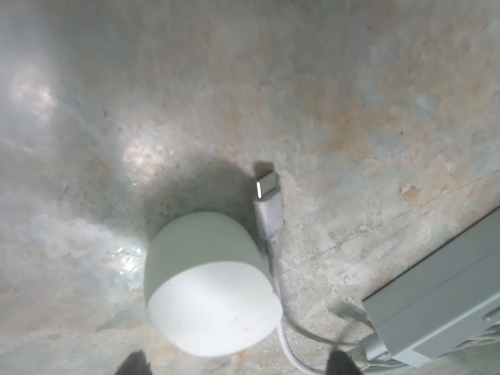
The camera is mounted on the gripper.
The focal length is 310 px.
you're the gripper. is the flat metal plug seen at (x=267, y=191) less than 8.2 cm from your fingertips?
=> Yes.
